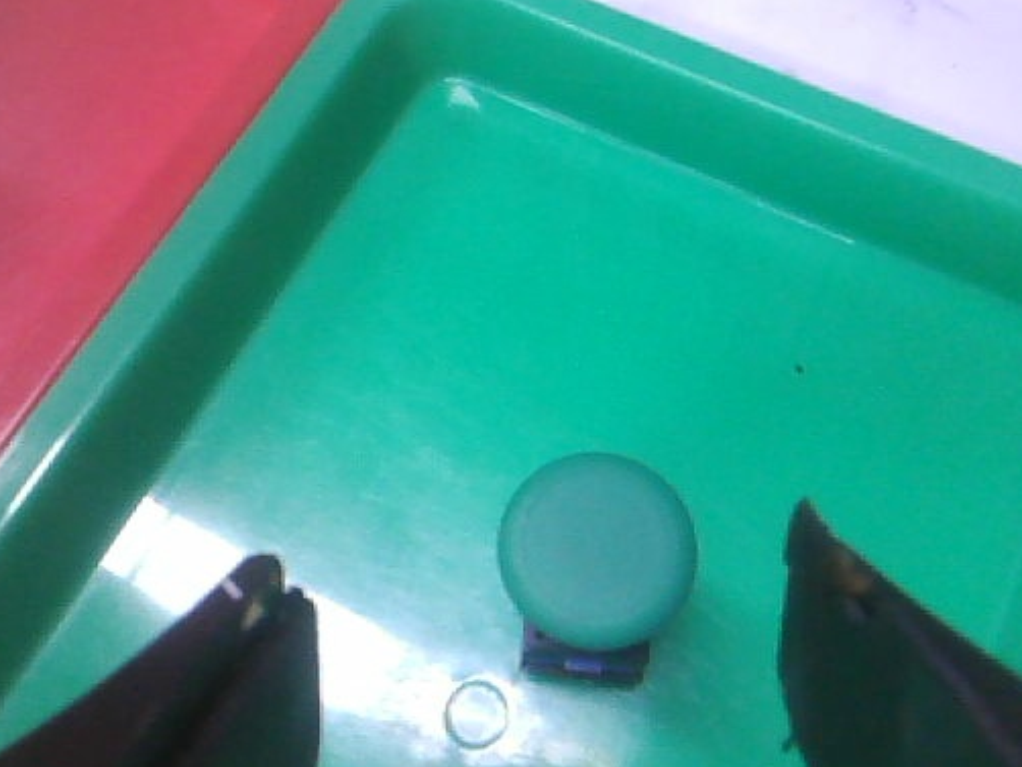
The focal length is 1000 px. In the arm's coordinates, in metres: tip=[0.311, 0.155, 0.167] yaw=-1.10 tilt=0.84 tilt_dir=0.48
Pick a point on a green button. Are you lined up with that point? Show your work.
Green button: at (595, 542)
Where the gripper would land if lowered straight down: (560, 750)
Offset right in the image ≈ 0.008 m
Offset up in the image ≈ 0.029 m
Image right, in the arm's axes = (cos(yaw), sin(yaw)) = (cos(-1.10), sin(-1.10)) = (0.454, -0.891)
Image up, in the arm's axes = (-sin(yaw), cos(yaw)) = (0.891, 0.454)
Move = offset right × image right + offset up × image up = 0.008 × (0.454, -0.891) + 0.029 × (0.891, 0.454) = (0.029, 0.006) m
Target = tip + move = (0.311, 0.155) + (0.029, 0.006) = (0.340, 0.161) m
Length of the move = √(0.029² + 0.006²) = 0.030 m
Lined up (within 0.02 m)? 0.030 ≥ 0.02, so no
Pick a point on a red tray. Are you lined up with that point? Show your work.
Red tray: at (84, 35)
Where the gripper would land if lowered straight down: (560, 750)
Offset right in the image ≈ -0.148 m
Offset up in the image ≈ 0.220 m
Image right, in the arm's axes = (cos(yaw), sin(yaw)) = (cos(-1.10), sin(-1.10)) = (0.454, -0.891)
Image up, in the arm's axes = (-sin(yaw), cos(yaw)) = (0.891, 0.454)
Move = offset right × image right + offset up × image up = -0.148 × (0.454, -0.891) + 0.220 × (0.891, 0.454) = (0.129, 0.232) m
Target = tip + move = (0.311, 0.155) + (0.129, 0.232) = (0.440, 0.387) m
Length of the move = √(0.129² + 0.232²) = 0.265 m
Lined up (within 0.02 m)? 0.265 ≥ 0.02, so no
